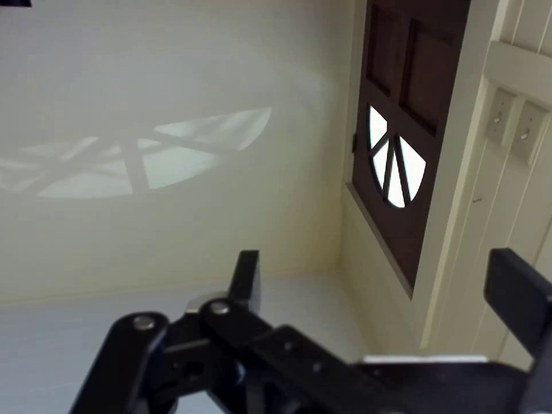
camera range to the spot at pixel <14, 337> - 244.4 centimeters
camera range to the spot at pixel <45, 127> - 209.8 centimeters
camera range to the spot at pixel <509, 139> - 92.6 centimeters
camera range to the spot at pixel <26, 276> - 256.6 centimeters
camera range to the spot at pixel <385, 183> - 178.8 centimeters
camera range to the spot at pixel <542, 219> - 84.3 centimeters
